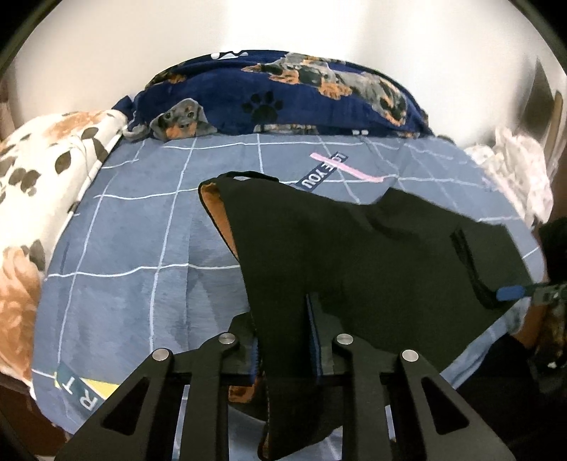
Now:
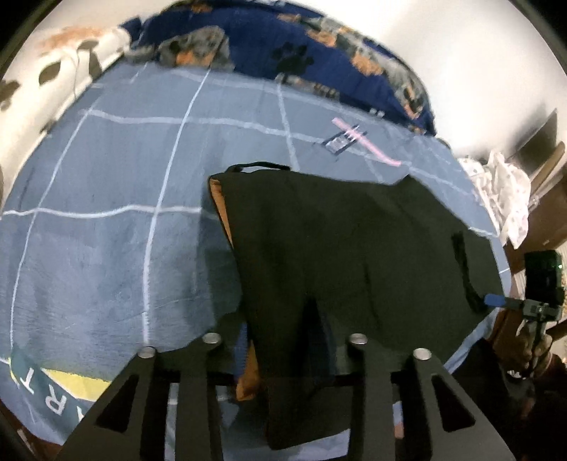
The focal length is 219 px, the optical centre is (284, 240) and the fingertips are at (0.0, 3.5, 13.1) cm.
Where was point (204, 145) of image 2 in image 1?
[192, 210]
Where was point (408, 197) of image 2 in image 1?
[393, 209]
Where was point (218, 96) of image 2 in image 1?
[205, 160]
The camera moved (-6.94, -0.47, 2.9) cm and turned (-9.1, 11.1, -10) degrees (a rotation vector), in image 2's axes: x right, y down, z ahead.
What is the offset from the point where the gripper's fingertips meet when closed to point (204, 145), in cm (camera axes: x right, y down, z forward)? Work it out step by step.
In image 1: (192, 210)
Lens distortion: large, but it has little effect on this depth
With the camera's turn undone = (192, 210) rotated by (9.1, -11.1, 10) degrees = (143, 146)
Disparity in x = 143 − 204 = -61 px
Pixels from centre = 143 − 284 = -141 px
Depth = (focal length × move right − pixels from centre × move ahead) / disparity = (219 × (-6.94) − (-141) × 2.9) / (-61) = (-1519.86 − (-408.9)) / (-61) = -1110.96 / (-61) = 18.2 cm
Right of the camera ≈ -7.5 cm
Down from the camera ≈ -8.9 cm
Offset = (right, down, depth) − fingertips = (-7.5, -8.9, 18.2) − (0.0, 3.5, 13.1) = (-7.5, -12.4, 5.1) cm
Is that point where the fingertips would close? no
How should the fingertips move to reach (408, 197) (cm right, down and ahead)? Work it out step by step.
In image 1: (393, 209)
Lens distortion: too large to triangulate
Depth by eye ≈ 24.9 cm
Right of the camera ≈ 16.2 cm
Down from the camera ≈ -5.6 cm
Offset = (right, down, depth) − fingertips = (16.2, -5.6, 24.9) − (0.0, 3.5, 13.1) = (16.2, -9.1, 11.8) cm
Is that point where the fingertips would close? no
